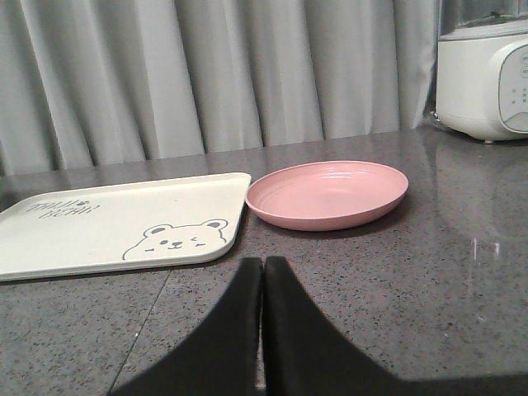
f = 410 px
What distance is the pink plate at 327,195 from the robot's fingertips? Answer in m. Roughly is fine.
0.42

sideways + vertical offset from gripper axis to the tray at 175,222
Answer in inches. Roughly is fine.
left 4 and down 6

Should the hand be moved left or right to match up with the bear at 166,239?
left

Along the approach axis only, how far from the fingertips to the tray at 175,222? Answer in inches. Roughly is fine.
15

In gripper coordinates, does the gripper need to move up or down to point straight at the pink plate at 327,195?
down

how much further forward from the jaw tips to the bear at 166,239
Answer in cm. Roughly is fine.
32

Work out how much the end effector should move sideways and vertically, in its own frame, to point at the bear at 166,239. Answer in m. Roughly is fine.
left 0.11 and down 0.16

